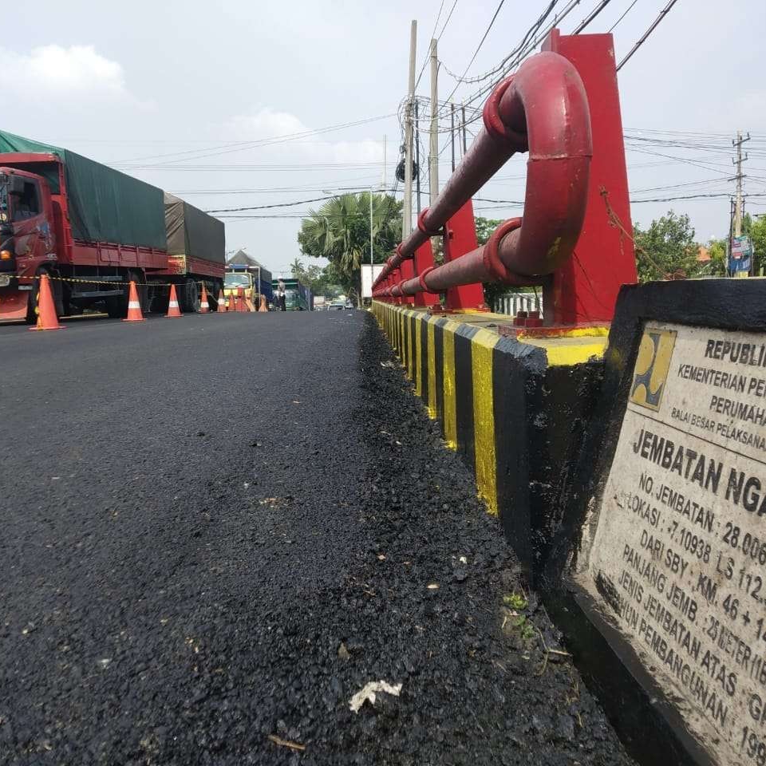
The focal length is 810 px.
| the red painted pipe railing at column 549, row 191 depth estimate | 2.55 m |
